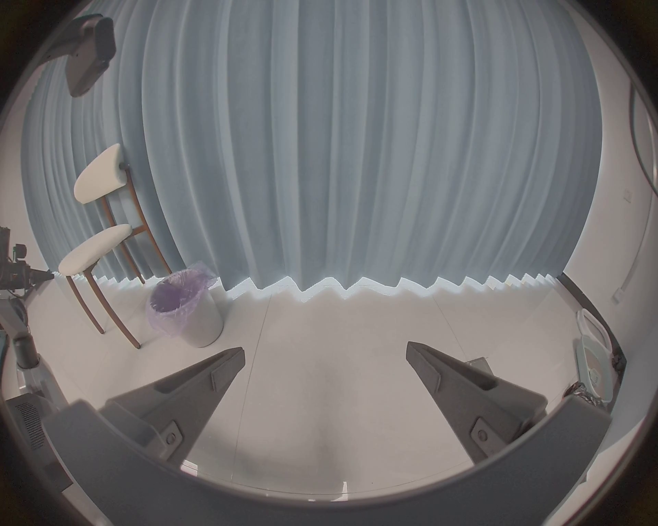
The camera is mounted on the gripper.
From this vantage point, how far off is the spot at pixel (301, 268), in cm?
Close to 70 cm.
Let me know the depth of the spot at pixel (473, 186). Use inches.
The depth is 20 in.
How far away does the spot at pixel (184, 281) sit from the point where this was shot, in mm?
562 mm or so.
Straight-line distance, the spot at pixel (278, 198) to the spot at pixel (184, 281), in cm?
The distance is about 49 cm.
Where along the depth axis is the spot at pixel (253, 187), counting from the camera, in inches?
Around 22 in.
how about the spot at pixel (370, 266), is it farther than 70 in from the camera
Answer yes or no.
no
